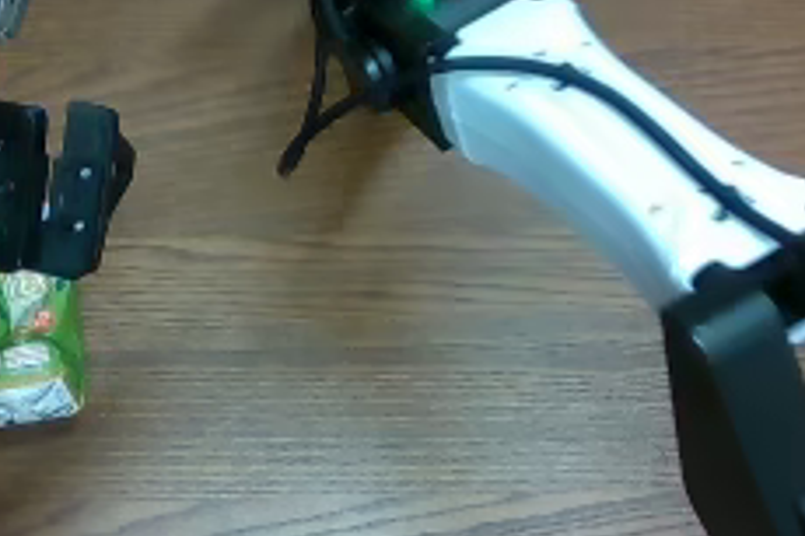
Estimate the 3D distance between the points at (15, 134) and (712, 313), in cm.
25.6
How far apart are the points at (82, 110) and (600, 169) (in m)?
0.195
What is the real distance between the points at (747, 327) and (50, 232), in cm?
26.0
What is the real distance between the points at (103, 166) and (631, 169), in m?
0.195
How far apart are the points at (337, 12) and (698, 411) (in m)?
0.264
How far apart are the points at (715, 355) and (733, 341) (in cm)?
0.7
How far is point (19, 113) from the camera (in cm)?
59.1
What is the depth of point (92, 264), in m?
0.614
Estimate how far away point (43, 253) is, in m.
0.620
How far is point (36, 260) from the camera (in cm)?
61.8
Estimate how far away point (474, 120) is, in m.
0.648
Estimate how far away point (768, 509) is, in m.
0.520
